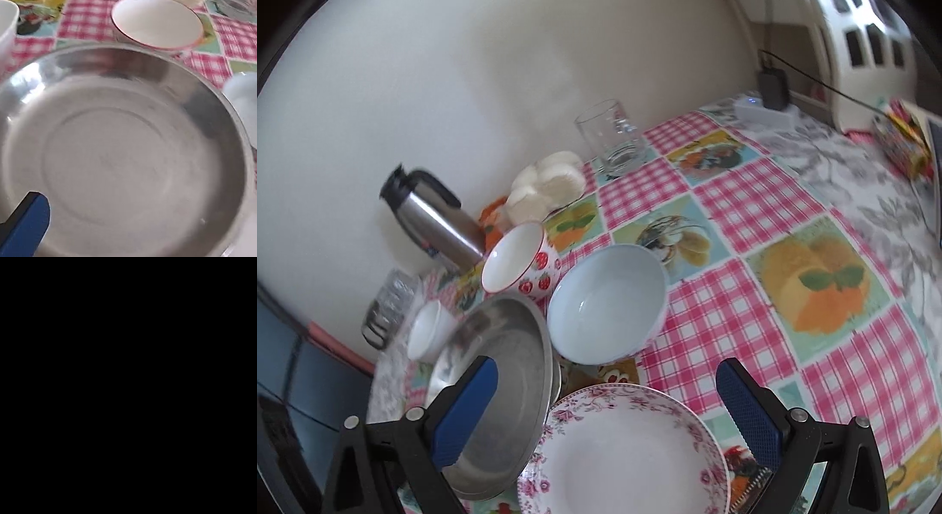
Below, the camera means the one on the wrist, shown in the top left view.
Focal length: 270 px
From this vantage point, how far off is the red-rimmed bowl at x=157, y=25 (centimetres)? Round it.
35 centimetres.
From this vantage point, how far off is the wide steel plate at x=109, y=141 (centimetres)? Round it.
24 centimetres.
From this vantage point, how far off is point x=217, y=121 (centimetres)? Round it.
24 centimetres.
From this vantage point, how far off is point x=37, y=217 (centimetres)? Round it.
10 centimetres.
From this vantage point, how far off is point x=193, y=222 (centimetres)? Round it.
20 centimetres.
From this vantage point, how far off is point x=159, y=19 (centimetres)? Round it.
35 centimetres.
